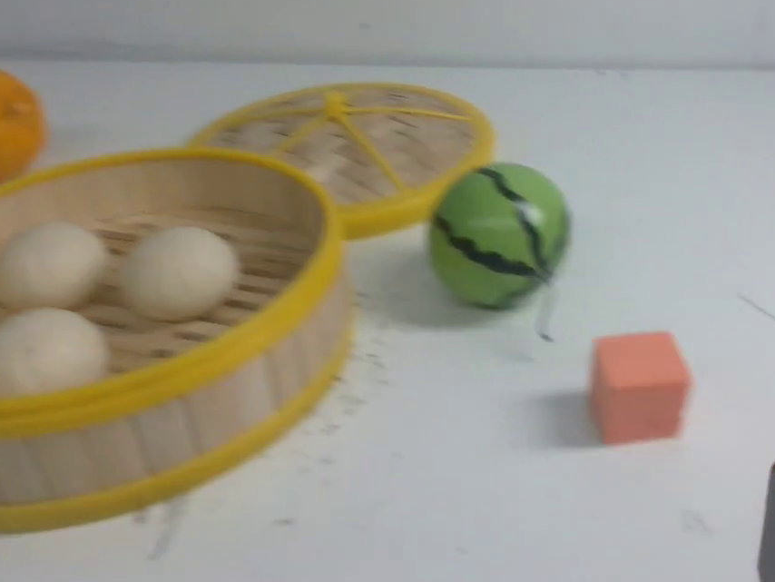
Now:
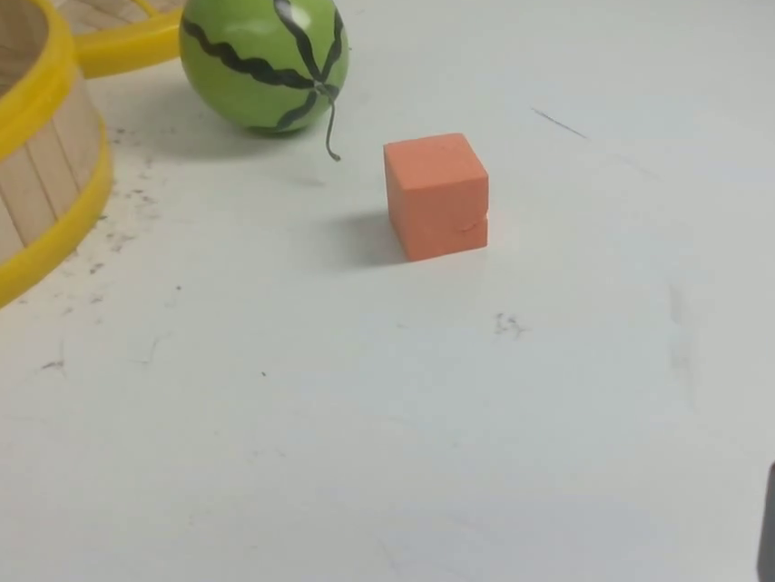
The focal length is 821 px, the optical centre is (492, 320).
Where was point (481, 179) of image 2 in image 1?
[683, 383]
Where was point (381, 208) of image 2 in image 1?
[583, 389]
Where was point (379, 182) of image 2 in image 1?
[583, 362]
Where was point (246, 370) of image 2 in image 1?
[451, 549]
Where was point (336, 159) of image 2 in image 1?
[547, 340]
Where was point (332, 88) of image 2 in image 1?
[550, 271]
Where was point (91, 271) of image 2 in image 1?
[325, 432]
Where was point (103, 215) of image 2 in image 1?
[340, 377]
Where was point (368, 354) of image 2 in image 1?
[563, 547]
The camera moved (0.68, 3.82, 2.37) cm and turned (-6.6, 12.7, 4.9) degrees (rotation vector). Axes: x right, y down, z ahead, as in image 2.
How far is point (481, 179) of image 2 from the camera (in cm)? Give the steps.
In image 1: (683, 383)
Lens distortion: small
With the camera's turn undone = (683, 383) rotated by (6.6, -12.7, -4.9) degrees = (498, 279)
Shift in y = 279 - 179 = 100 px
Pixels from centre = 279 - 320 = -41 px
Depth = (focal length · move down - pixels from centre · move ahead) / shift = (821 · 3.82 - (-41) · 2.37) / 100 = (3136.22 - (-97.17)) / 100 = 3233.39 / 100 = 32.3 cm
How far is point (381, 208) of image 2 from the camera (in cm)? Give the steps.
In image 1: (583, 389)
Lens distortion: small
With the camera's turn undone = (583, 389) rotated by (6.6, -12.7, -4.9) degrees = (402, 294)
Shift in y = 294 - 208 = 86 px
Pixels from centre = 294 - 320 = -26 px
Depth = (focal length · move down - pixels from centre · move ahead) / shift = (821 · 3.82 - (-26) · 2.37) / 86 = (3136.22 - (-61.62)) / 86 = 3197.84 / 86 = 37.2 cm
